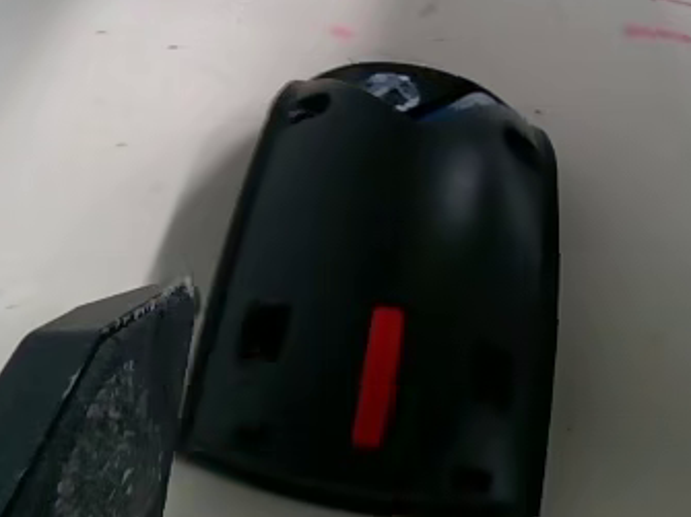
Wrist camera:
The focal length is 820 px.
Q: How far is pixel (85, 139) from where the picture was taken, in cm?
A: 17.9 cm.
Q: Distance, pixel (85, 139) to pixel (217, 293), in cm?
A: 5.6 cm.
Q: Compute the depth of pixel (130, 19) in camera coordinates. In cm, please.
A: 20.5 cm.
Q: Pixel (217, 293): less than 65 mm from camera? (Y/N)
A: N.
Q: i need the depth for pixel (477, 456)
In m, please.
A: 0.125 m.
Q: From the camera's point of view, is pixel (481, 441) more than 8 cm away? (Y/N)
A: Y.
